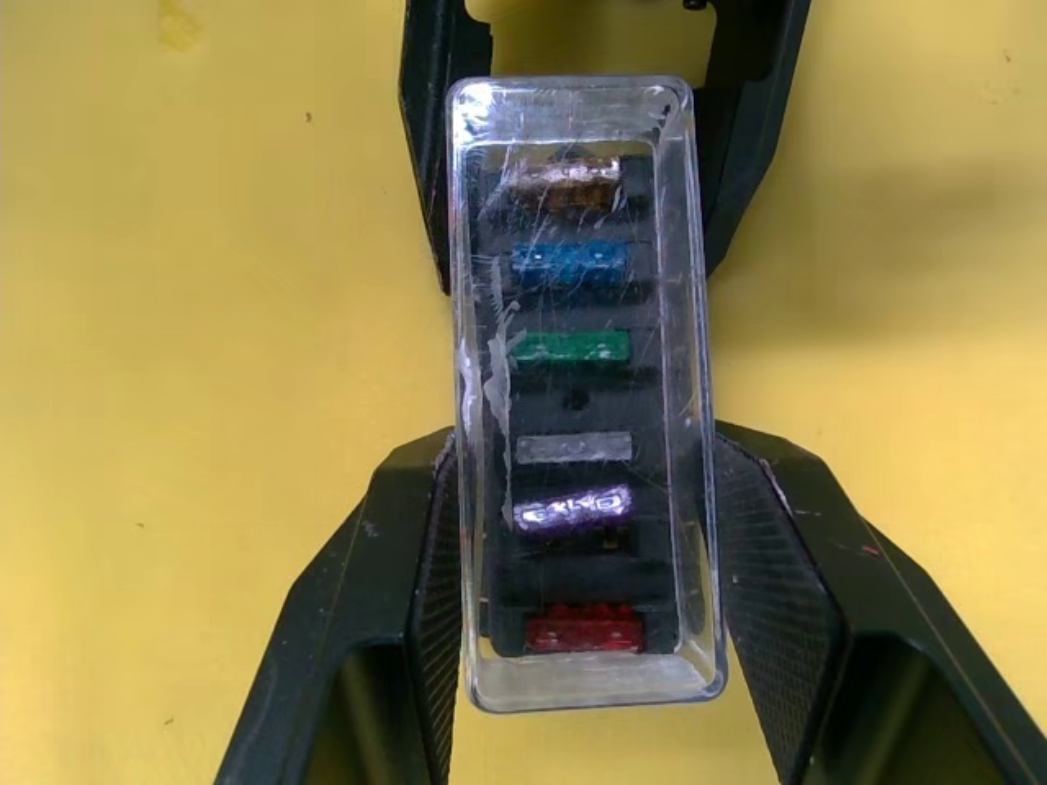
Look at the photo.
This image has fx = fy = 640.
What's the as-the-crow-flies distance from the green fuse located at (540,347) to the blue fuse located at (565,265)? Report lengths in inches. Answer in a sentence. The green fuse located at (540,347) and the blue fuse located at (565,265) are 0.5 in apart.
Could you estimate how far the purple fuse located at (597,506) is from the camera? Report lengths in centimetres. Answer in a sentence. From the lens, the purple fuse located at (597,506) is about 9.3 cm away.
